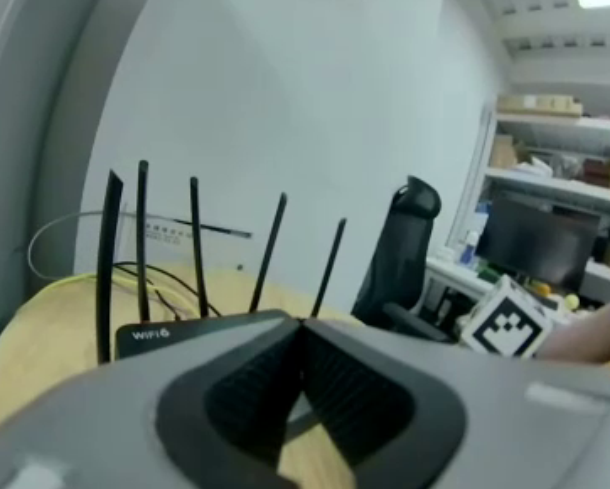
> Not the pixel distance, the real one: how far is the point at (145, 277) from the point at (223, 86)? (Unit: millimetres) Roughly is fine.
roughly 432 millimeters
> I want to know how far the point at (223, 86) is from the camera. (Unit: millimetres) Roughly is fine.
roughly 462 millimeters
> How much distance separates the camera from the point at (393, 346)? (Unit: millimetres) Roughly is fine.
roughly 87 millimeters
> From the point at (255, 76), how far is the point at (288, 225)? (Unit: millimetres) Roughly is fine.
roughly 388 millimeters
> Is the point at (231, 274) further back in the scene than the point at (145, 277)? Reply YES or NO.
YES
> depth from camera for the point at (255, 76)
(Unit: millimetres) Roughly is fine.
roughly 487 millimeters
